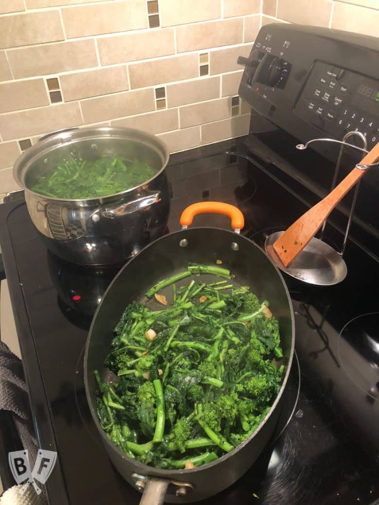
The actual length of the beige subway tile at <52, 59> is close to 0.15 m.
The actual length of the pan handle grip at <214, 210> is close to 0.09 m.
The real-world width of the pot rim at <234, 450> is close to 0.27 m.
From the image, the width of the stainless steel pot at <96, 215> is estimated at 0.24 m.
The broccoli rabe stem at <159, 411> is roughly 0.01 m across.
